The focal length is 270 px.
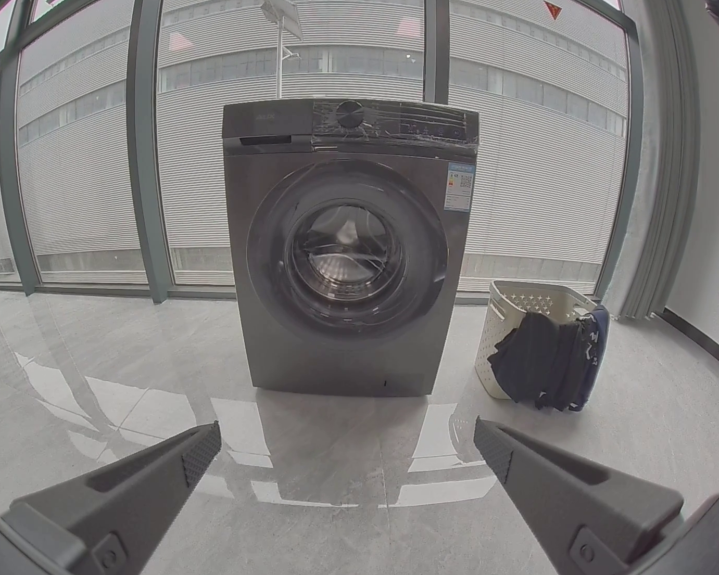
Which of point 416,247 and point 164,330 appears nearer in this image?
point 416,247

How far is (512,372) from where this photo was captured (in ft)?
2.393

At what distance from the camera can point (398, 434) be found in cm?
71.4

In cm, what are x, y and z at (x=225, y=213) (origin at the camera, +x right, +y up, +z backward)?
(-70.4, 39.3, -130.2)

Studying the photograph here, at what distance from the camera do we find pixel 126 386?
28.90 inches

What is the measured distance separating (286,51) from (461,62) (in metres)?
0.858

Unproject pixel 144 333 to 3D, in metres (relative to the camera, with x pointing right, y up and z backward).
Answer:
(-1.002, -0.219, -1.039)

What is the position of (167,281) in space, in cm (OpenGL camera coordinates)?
(-112.8, 3.5, -137.1)

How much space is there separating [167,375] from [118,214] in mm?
1133

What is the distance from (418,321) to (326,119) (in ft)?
1.725

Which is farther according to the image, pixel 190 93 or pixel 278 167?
pixel 190 93

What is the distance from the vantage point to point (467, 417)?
0.773m

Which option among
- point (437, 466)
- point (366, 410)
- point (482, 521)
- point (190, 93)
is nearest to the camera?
point (482, 521)

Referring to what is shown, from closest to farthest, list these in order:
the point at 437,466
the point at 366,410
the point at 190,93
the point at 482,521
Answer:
the point at 482,521
the point at 437,466
the point at 366,410
the point at 190,93

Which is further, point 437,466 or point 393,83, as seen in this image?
point 393,83

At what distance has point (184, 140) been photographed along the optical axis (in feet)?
3.706

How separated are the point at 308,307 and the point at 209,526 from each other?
0.575 metres

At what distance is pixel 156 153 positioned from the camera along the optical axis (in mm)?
1135

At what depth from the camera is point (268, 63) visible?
1018mm

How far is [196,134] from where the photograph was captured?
112.6cm

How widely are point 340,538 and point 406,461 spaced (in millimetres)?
259

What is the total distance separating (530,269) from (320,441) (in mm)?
1574

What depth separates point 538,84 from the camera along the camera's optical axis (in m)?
1.117
